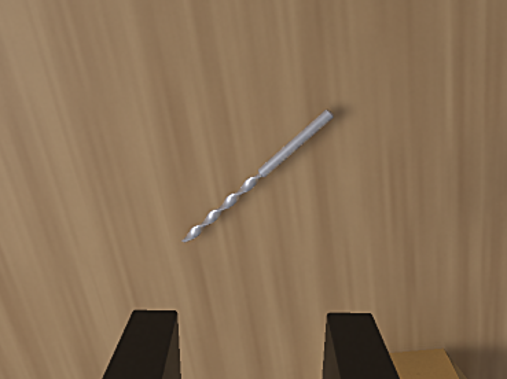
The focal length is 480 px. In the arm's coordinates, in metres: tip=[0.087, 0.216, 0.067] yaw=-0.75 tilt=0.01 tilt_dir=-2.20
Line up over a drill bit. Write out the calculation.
Drill bit: at (264, 170)
Where the gripper would land: (252, 217)
Error right in the image ≈ 0.003 m
Error up in the image ≈ 0.017 m
Image right, in the arm's axes = (cos(yaw), sin(yaw)) = (cos(-0.75), sin(-0.75)) = (0.732, -0.682)
Image up, in the arm's axes = (-sin(yaw), cos(yaw)) = (0.682, 0.732)
Move = error right * image right + error up * image up = 0.003 * (0.732, -0.682) + 0.017 * (0.682, 0.732) = (0.014, 0.010) m
Goal = tip + move = (0.087, 0.216) + (0.014, 0.010) = (0.101, 0.226) m
Distance to move = sqrt(0.014^2 + 0.010^2) = 0.017 m
Lined up before the move (within 0.02 m)? 0.017 < 0.02, so yes
